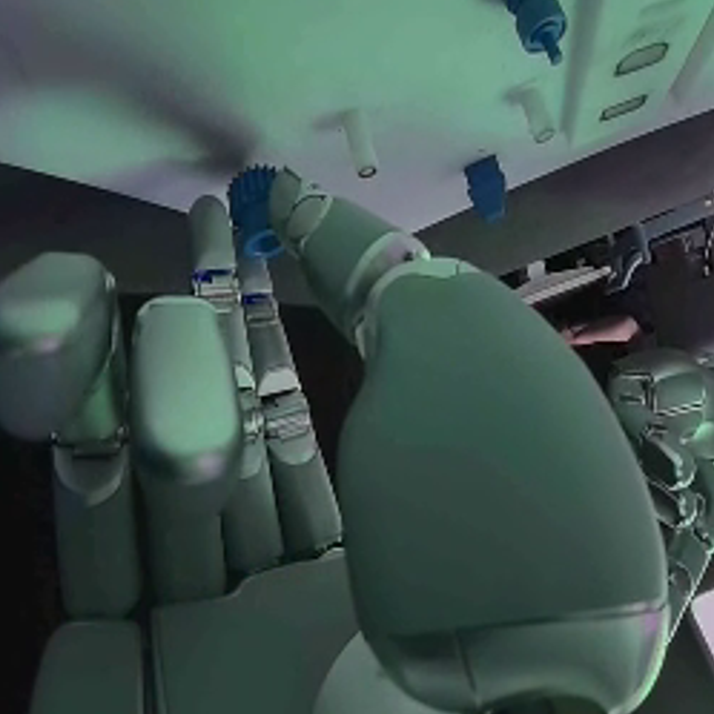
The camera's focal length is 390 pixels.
Please report the distance between the lens and point (454, 176). -> 0.19 m
Please report the distance between the lens and point (563, 193). -> 0.28 m
Please report the distance between the lens and point (514, 162). -> 0.19 m
Please report the distance between the lens and point (27, 242). -> 0.12 m
Please report the distance between the lens and point (58, 162). -> 0.09 m
Please report the distance between the lens and point (551, 113). -> 0.15 m
depth of point (357, 47) -> 0.09 m
